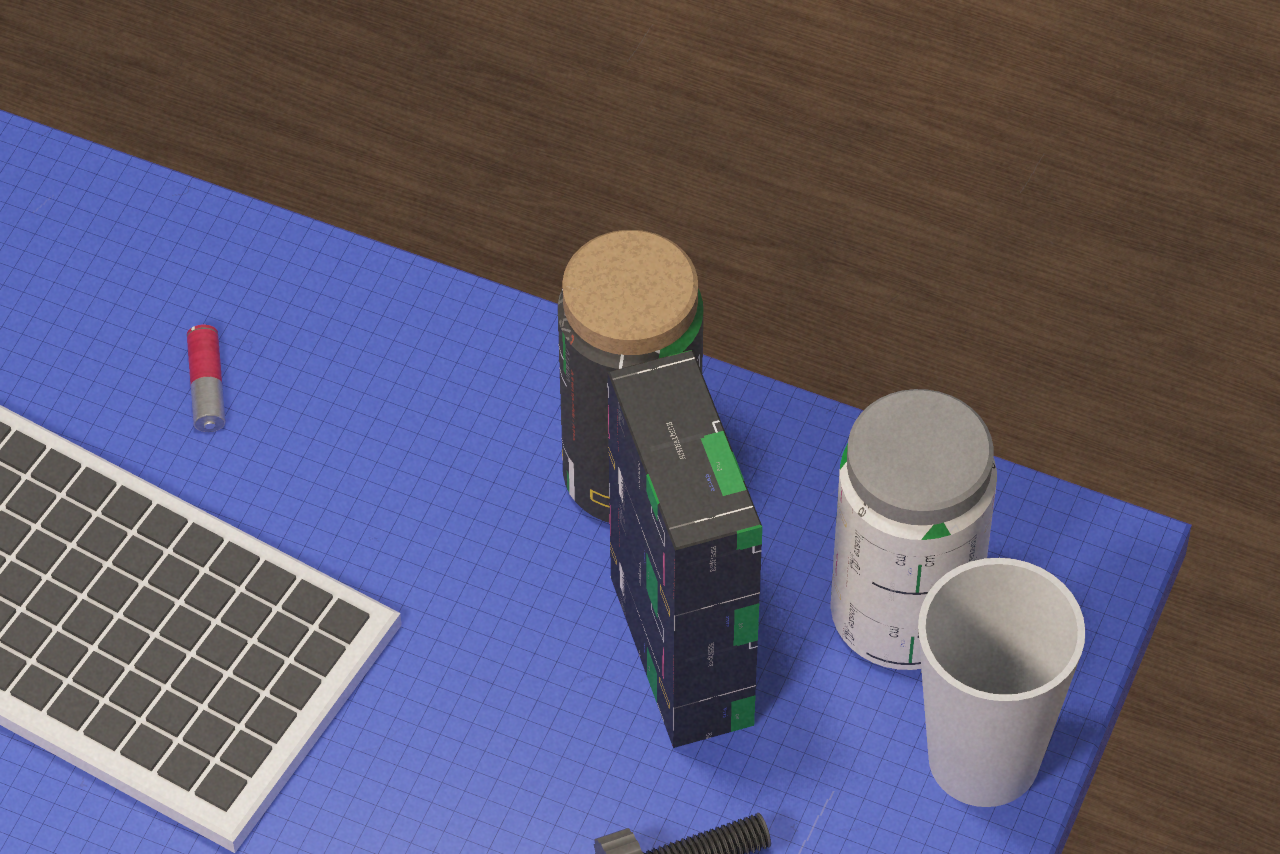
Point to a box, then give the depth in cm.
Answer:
[683,547], 165.0 cm

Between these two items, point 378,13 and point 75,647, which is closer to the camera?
point 75,647

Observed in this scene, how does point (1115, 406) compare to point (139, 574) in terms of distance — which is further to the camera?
point (1115, 406)

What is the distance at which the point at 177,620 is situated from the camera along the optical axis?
179.9 cm

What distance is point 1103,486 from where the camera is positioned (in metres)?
2.660

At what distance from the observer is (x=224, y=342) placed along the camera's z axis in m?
1.901

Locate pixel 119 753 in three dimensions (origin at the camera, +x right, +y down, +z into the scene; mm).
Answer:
(-221, 138, 1767)

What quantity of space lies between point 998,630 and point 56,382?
45.2cm

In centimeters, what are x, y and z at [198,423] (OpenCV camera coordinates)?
(-19.8, -0.2, 186.6)

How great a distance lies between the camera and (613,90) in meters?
2.838

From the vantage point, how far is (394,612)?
1805 millimetres

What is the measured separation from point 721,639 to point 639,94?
1.161 m

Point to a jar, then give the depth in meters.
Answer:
(907,517), 1.702 meters

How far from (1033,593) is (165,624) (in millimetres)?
376

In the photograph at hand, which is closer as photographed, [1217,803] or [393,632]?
[393,632]

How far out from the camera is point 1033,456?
105.21 inches

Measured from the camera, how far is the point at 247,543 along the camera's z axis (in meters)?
1.824

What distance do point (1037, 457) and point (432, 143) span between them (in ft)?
1.540

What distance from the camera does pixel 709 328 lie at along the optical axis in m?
2.728
